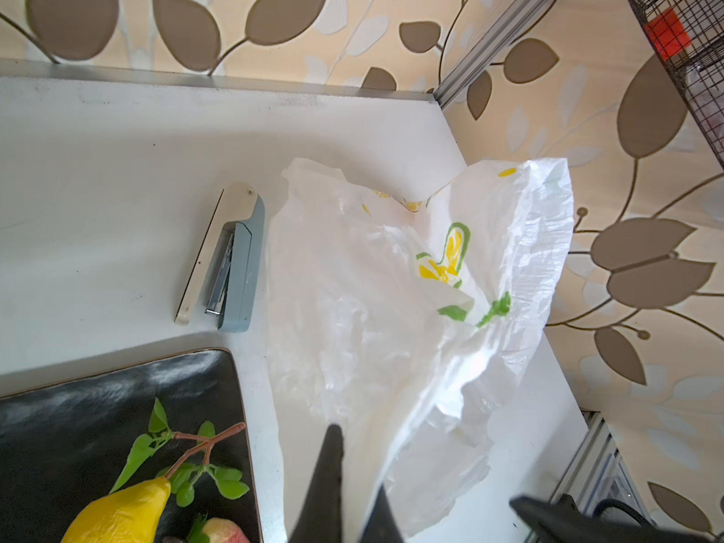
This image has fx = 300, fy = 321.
> Does the spot at (188, 467) sit beyond the 33 centimetres mark from the camera? (Y/N)
N
> The spot at (54, 78) or the spot at (118, 488), which one's closer?
the spot at (118, 488)
> Is the distance from the camera to the spot at (131, 456) smaller than the distance from the camera to the spot at (636, 102)? (Y/N)
Y
> distance camera the spot at (558, 253)
23.6 centimetres
> Distance, the spot at (131, 456) to the spot at (558, 253)?
35.9 centimetres
> Checking: how far is the spot at (188, 467) from the spot at (7, 498)?
10.9 centimetres
